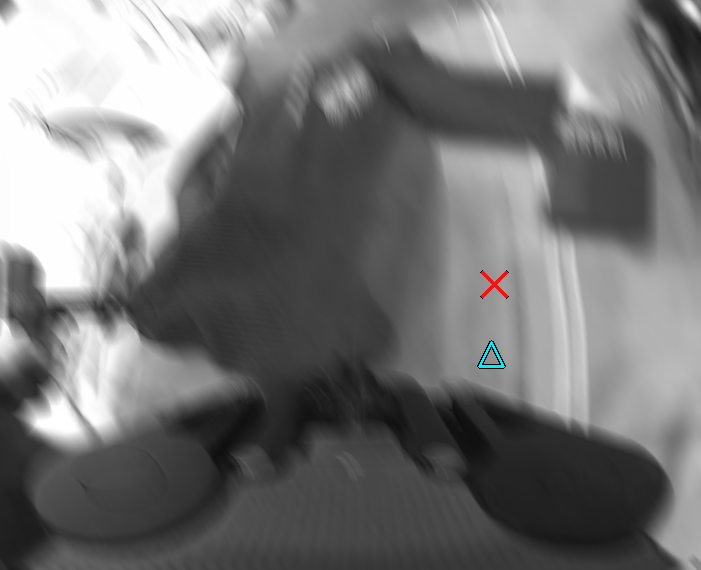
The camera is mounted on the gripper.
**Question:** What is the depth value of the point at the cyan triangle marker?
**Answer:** 7.6 in.

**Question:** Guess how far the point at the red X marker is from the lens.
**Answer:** 8.2 in.

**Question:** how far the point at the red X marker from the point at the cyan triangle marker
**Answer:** 1.9 in.

